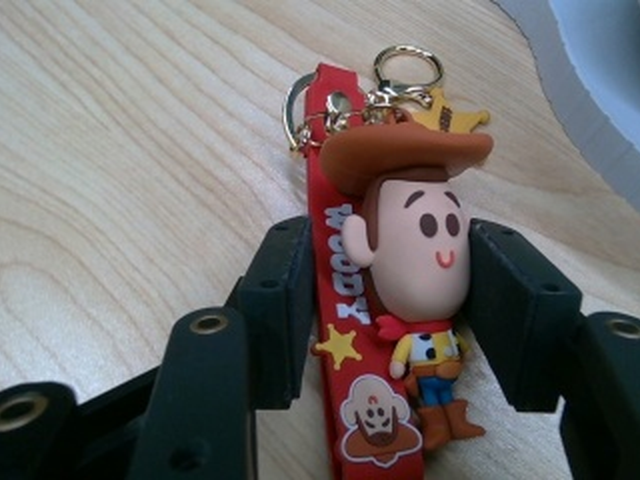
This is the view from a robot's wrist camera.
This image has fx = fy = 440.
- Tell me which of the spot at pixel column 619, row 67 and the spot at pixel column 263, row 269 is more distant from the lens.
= spot at pixel column 619, row 67
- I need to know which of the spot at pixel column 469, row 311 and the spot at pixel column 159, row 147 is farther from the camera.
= spot at pixel column 159, row 147
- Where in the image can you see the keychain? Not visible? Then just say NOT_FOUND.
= column 403, row 291
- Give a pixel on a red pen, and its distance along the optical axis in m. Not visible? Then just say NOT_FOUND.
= NOT_FOUND
